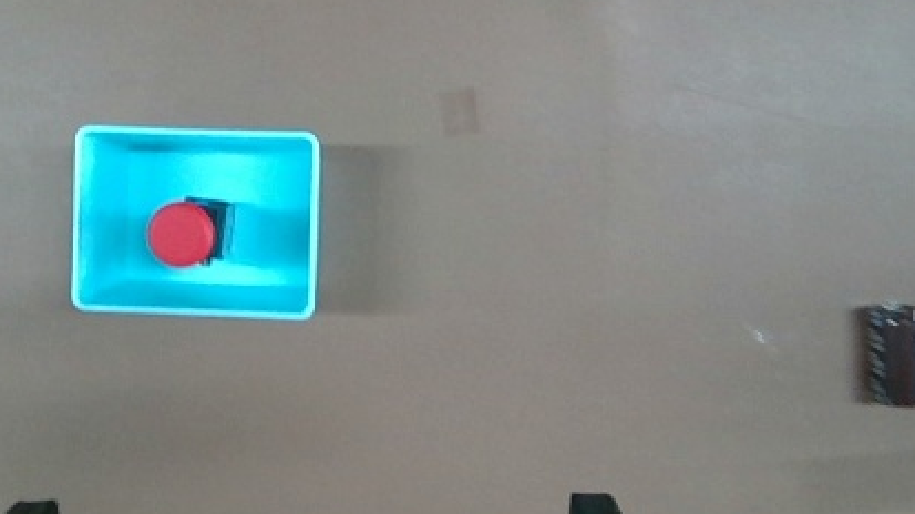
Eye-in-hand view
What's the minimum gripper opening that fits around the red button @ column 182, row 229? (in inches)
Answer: Around 1.5 inches
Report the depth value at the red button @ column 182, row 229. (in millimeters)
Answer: Around 492 millimeters
